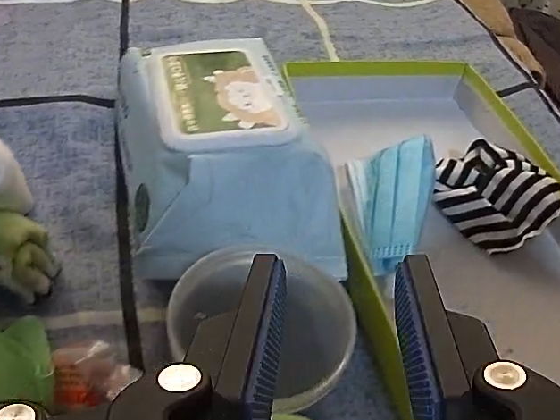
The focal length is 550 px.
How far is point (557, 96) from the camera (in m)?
0.839
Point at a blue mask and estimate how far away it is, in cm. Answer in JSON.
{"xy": [390, 183], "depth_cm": 29.1}
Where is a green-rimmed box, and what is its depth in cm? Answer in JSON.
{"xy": [534, 297], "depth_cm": 29.3}
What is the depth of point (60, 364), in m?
0.182
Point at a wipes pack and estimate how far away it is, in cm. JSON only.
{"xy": [221, 159], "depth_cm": 23.4}
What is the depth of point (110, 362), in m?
0.193
